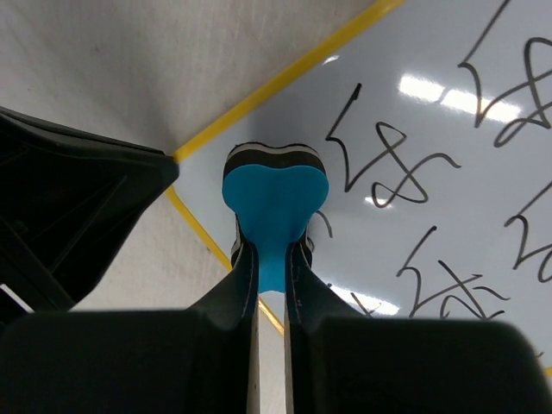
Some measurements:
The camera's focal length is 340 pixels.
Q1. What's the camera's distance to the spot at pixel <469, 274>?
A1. 17.0 centimetres.

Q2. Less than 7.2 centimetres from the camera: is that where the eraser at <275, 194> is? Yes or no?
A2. No.

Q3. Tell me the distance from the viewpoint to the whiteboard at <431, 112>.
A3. 14.1 centimetres.

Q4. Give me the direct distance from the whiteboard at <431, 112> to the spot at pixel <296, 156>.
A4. 6.2 centimetres.

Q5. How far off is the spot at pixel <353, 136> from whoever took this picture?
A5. 15.2 centimetres.

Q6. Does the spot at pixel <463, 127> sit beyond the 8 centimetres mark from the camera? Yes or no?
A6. Yes.

